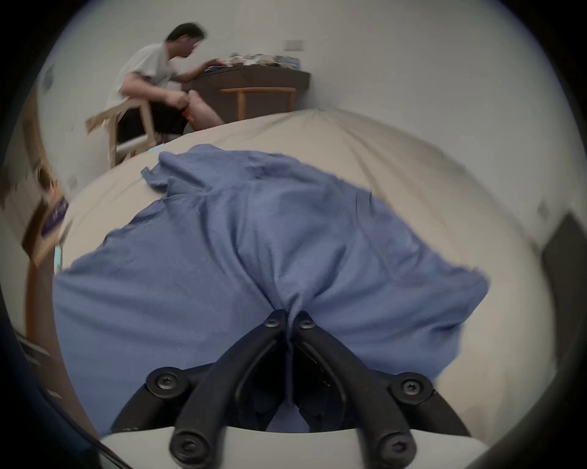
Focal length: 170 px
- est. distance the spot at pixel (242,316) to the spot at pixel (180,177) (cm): 21.9
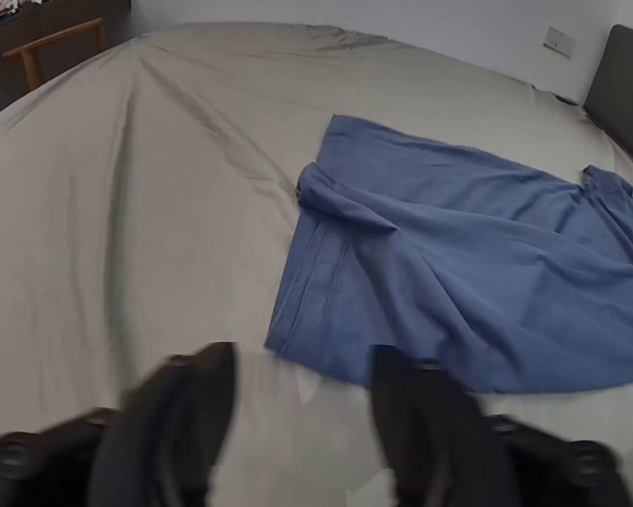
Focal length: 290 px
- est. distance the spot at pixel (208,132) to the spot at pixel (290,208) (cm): 17.3
